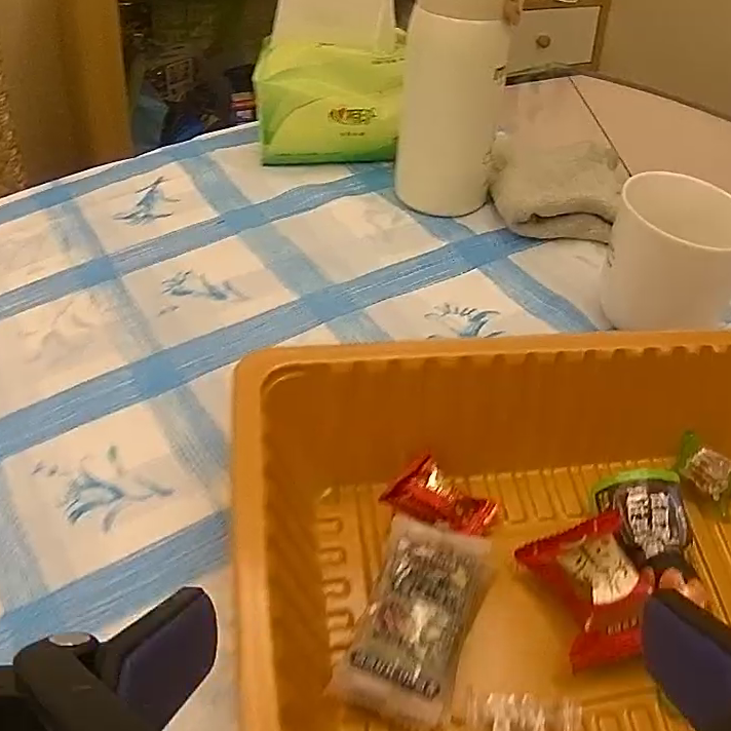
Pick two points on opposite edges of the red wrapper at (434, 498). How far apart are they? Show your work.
True size ≈ 4.6 cm
Endpoints: (402, 475), (483, 534)
Size in the image = √((483 − 402)² + (534 − 475)²) = 100 px
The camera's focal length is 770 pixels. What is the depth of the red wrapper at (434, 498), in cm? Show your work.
Depth = focal length × true size / size in the image = 770 × 4.6 / 100 = 35.4 cm
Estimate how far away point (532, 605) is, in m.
0.32
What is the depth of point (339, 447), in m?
0.35
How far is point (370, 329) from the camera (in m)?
0.44
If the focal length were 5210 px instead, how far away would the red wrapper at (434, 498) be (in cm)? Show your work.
Depth = focal length × true size / size in the image = 5210 × 4.6 / 100 = 239.7 cm
